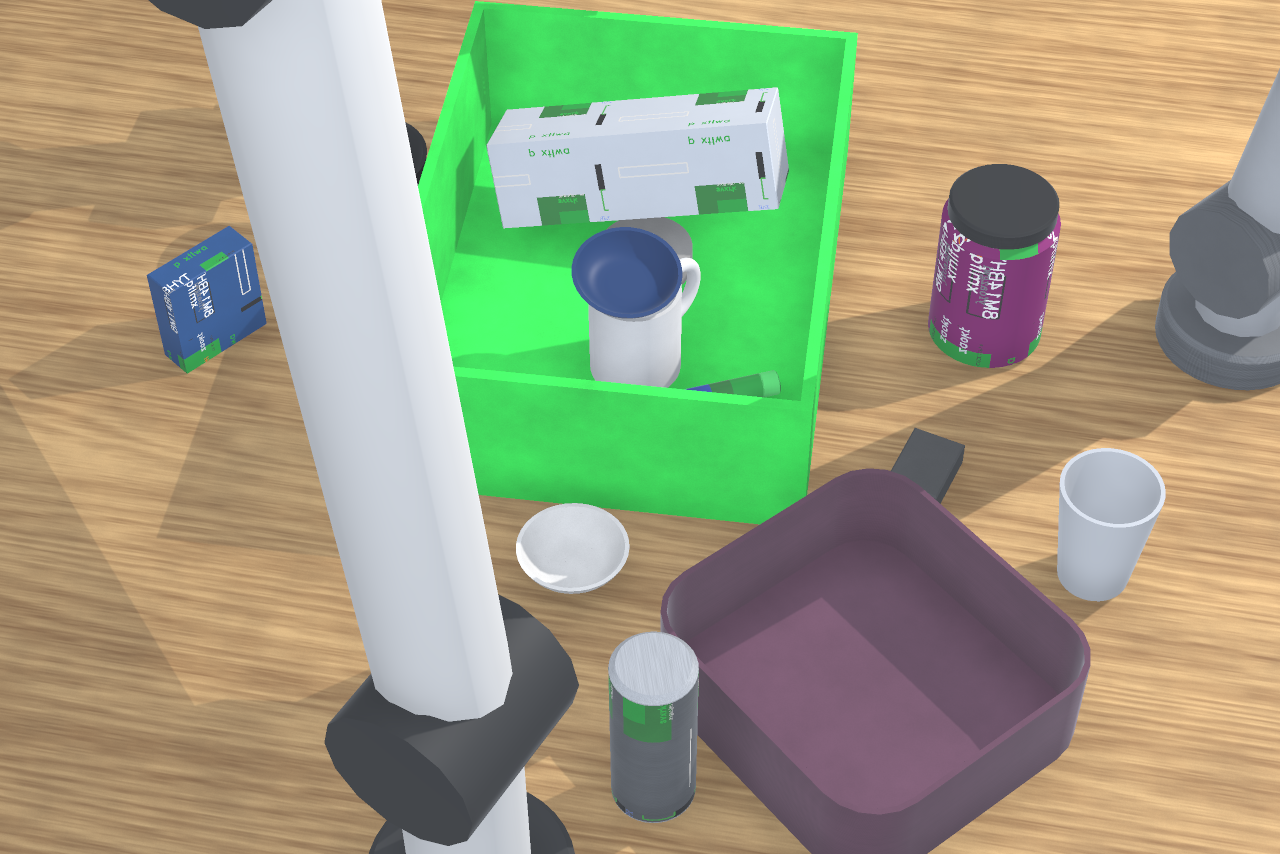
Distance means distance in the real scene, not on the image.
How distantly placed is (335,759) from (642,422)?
37.6cm

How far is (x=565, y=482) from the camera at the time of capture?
1551 mm

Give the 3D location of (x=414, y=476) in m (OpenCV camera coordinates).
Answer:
(-0.104, 0.023, 1.038)

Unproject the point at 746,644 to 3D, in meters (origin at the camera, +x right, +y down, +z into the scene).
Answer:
(0.070, 0.144, 1.482)

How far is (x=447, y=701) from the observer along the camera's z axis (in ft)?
3.780

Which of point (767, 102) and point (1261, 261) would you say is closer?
point (1261, 261)

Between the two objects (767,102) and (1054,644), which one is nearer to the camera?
(1054,644)

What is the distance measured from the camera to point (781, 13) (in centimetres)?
194.0

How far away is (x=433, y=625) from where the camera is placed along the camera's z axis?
1110 mm

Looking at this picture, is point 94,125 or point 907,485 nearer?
point 907,485

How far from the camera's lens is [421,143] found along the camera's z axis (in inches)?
66.14

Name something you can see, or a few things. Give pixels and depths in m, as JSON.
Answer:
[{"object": "jar", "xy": [994, 265], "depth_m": 1.571}, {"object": "block", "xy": [930, 462], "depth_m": 1.565}]

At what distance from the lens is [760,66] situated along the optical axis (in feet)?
5.761

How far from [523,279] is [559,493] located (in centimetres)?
22.4

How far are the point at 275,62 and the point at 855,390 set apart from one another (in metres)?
0.835

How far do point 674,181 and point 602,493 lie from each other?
26.7 cm

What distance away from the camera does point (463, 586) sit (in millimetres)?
1105

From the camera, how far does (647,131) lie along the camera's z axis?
166.5 cm
